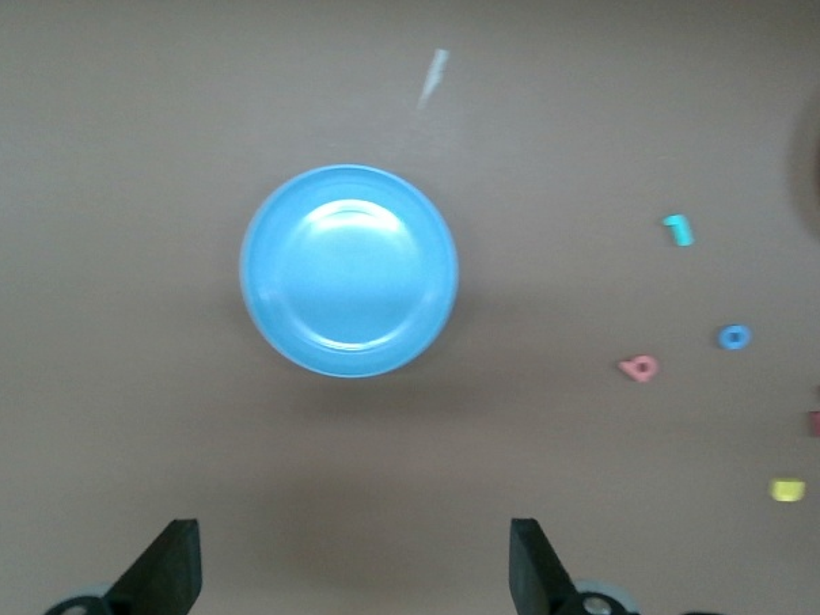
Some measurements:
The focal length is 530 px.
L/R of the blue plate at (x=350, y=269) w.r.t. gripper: left
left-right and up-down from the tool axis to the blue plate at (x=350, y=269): 2.8 centimetres left, 9.2 centimetres up
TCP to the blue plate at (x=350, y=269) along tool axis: 35.3 centimetres
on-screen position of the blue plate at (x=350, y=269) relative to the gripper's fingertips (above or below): above
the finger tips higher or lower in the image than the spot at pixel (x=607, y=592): higher
